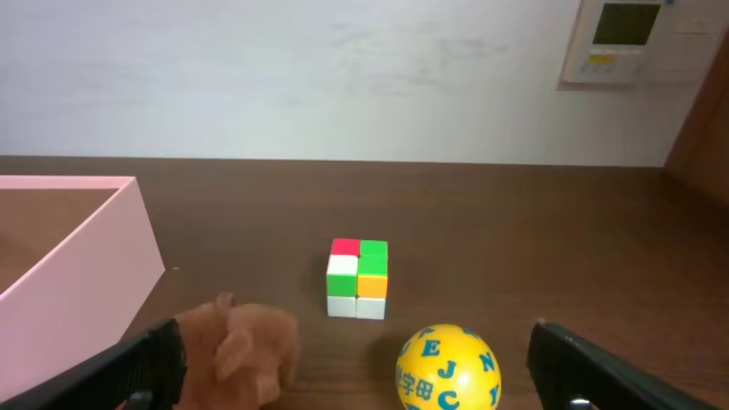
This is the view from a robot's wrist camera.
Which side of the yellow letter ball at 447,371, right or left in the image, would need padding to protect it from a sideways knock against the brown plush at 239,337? left
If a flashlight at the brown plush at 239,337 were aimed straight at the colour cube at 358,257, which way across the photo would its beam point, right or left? right
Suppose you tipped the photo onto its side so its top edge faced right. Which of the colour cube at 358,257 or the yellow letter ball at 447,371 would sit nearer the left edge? the yellow letter ball
